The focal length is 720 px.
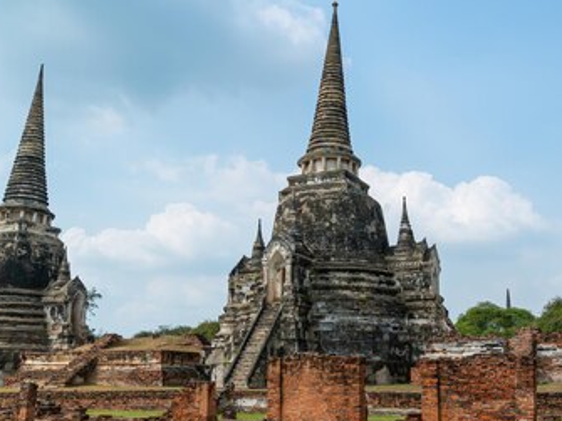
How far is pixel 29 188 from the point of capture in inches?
1747

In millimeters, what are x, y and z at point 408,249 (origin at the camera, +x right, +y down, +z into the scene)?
(6077, 1845, 33681)

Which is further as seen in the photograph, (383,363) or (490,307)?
(490,307)

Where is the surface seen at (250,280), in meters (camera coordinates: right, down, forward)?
(-1.42, 3.47, 35.61)

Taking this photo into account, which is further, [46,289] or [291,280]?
[46,289]

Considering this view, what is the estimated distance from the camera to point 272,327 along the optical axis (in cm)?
2862

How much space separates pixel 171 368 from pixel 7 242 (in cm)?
1653

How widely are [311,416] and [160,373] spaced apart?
17.0m

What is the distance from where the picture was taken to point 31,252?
42.7 metres

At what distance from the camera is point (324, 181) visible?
34982 mm

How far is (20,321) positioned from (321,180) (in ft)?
59.9

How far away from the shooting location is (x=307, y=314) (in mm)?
30458

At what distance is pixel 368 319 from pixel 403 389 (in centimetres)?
785

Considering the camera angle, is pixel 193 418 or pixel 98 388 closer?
pixel 193 418

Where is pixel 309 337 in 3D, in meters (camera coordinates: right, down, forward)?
(1.22, 5.33, 29.99)

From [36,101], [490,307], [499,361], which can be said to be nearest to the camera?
[499,361]

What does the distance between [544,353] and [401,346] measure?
7180 millimetres

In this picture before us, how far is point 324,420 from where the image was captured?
1532cm

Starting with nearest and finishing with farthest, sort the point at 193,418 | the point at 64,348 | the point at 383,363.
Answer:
the point at 193,418, the point at 383,363, the point at 64,348

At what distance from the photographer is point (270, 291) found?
102ft

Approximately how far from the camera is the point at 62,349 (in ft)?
127

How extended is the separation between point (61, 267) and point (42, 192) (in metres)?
5.11

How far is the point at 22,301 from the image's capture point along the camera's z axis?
41147 mm
